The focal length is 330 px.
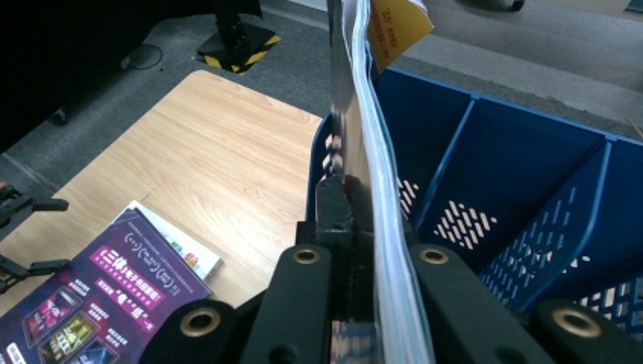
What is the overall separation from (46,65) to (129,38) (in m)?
0.408

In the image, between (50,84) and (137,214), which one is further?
(50,84)

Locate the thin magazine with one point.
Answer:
(370,152)

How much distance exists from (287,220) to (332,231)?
16.45 inches

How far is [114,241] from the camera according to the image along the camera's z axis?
0.459 m

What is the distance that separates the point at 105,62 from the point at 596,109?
2145 millimetres

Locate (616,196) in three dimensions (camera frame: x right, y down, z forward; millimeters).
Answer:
(209, 11, 231)

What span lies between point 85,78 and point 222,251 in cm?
150.0

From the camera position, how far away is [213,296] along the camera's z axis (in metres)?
0.443

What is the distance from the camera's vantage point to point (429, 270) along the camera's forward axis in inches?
2.60

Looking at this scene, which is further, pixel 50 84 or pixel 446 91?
pixel 50 84

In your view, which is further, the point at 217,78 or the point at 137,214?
the point at 217,78

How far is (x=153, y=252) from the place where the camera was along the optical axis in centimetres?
44.8

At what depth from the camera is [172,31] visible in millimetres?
1838

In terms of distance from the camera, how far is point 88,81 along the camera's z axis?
151.9 cm

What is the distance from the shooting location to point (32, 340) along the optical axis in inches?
15.81

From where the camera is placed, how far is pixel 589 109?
1289 millimetres

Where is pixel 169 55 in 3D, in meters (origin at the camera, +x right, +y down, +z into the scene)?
(-0.799, -0.666, 1.729)
